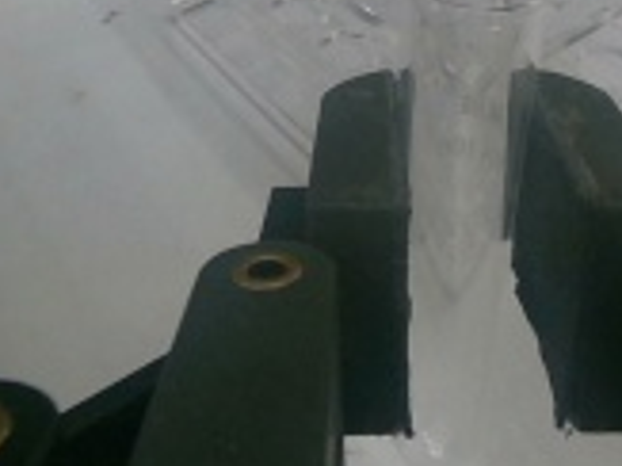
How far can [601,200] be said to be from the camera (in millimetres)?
73

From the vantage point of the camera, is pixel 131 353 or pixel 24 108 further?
pixel 24 108

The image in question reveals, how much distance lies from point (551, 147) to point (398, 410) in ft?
0.099

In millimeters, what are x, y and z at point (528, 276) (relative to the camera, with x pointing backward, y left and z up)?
(-89, -24, -5)

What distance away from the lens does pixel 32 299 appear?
0.224 metres

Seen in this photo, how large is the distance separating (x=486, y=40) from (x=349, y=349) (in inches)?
1.26

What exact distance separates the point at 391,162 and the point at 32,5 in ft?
0.850

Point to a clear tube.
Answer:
(463,101)

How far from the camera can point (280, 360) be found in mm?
62

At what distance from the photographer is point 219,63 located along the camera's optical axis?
0.900 feet

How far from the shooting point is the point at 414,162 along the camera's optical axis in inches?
3.36

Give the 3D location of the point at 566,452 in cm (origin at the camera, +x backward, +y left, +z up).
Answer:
(-18.2, -5.6, -4.8)

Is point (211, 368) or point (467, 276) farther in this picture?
point (467, 276)

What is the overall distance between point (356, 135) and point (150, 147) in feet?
0.577

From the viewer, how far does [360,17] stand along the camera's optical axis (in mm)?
186

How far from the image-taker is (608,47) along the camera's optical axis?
232 mm

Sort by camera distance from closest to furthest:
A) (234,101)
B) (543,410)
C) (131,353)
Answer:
(543,410) < (131,353) < (234,101)

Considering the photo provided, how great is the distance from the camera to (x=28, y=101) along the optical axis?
273mm
